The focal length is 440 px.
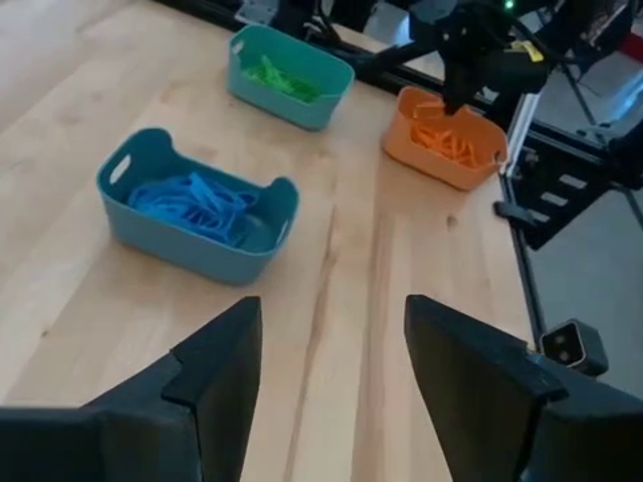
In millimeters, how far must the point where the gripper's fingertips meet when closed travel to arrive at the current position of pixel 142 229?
261

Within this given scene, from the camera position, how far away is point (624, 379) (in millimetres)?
1688

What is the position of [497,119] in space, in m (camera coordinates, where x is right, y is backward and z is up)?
(0.276, -0.703, 0.191)

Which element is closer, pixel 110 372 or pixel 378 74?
pixel 110 372

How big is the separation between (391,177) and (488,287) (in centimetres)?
17.5

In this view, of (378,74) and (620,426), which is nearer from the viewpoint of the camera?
(620,426)

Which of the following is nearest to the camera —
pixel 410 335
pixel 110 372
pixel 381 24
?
pixel 410 335

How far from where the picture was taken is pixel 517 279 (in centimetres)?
51.1

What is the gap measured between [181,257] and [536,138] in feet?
2.072

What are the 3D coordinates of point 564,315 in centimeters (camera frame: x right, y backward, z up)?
(97.5, -180.4, -29.9)

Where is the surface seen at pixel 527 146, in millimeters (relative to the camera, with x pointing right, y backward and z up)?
(341, -746, 157)

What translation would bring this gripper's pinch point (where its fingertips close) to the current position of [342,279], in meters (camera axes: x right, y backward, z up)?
(0.017, -0.310, -0.016)

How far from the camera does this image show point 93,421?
0.033 m

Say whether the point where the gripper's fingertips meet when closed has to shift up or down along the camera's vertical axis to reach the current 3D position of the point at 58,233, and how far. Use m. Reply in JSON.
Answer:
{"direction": "up", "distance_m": 0.026}

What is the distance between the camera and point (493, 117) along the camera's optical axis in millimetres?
710

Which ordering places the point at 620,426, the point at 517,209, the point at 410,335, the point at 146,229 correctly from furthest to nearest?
1. the point at 517,209
2. the point at 146,229
3. the point at 410,335
4. the point at 620,426

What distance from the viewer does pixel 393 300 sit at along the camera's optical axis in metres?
0.425

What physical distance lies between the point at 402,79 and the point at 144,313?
0.565 meters

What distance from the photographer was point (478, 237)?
53.6 cm

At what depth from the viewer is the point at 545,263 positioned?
1.994 m

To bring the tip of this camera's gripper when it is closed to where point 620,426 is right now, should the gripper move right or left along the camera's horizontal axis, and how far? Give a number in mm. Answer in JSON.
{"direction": "right", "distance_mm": 29}

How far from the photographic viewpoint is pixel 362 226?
0.477m

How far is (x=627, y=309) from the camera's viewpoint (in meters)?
1.981

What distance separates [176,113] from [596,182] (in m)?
0.686

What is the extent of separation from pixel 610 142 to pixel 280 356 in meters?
0.741

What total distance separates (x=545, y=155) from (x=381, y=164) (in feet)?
1.146

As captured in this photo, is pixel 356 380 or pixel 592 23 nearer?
pixel 356 380
